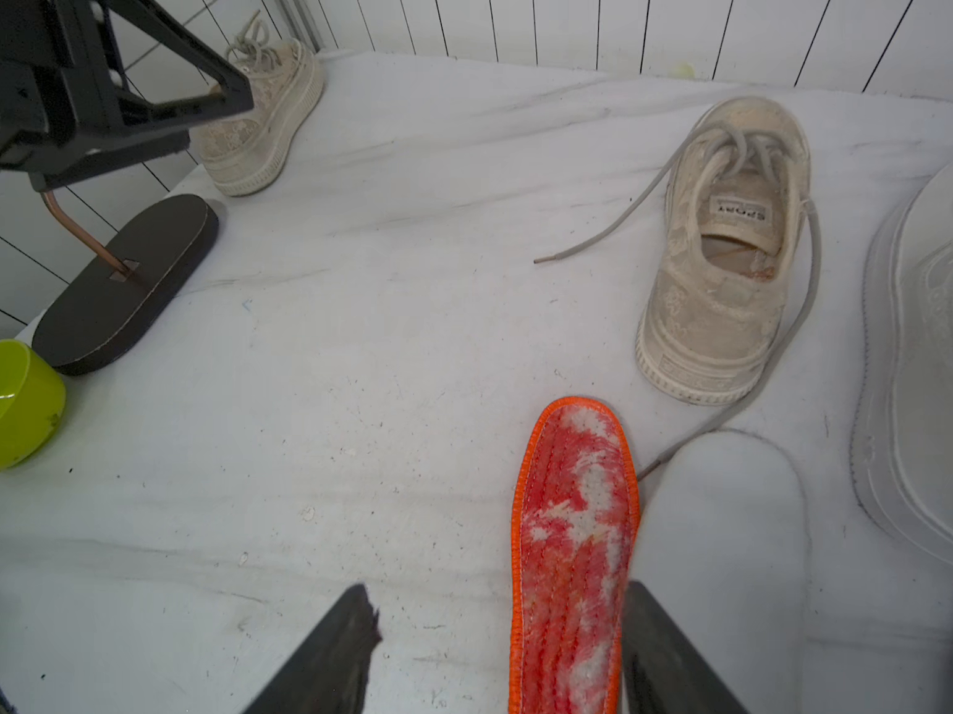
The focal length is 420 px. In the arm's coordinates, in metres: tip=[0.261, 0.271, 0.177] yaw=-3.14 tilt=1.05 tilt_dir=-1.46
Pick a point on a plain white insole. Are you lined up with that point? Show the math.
Plain white insole: at (725, 545)
Spot straight below the gripper: (546, 636)
Gap right in the picture ≈ 0.103 m
Gap up in the picture ≈ 0.042 m
Picture right, in the arm's axes = (cos(yaw), sin(yaw)) = (cos(-3.14), sin(-3.14)) = (-1.000, -0.002)
Picture up, in the arm's axes = (-sin(yaw), cos(yaw)) = (0.002, -1.000)
Move = gap right · picture right + gap up · picture up = 0.103 · (-1.000, -0.002) + 0.042 · (0.002, -1.000) = (-0.103, -0.042) m
New position = tip + move = (0.261, 0.271) + (-0.103, -0.042) = (0.158, 0.229) m
Distance to move = √((-0.103)² + (-0.042)²) = 0.111 m
Lined up (within 0.02 m)? 0.111 ≥ 0.02, so no
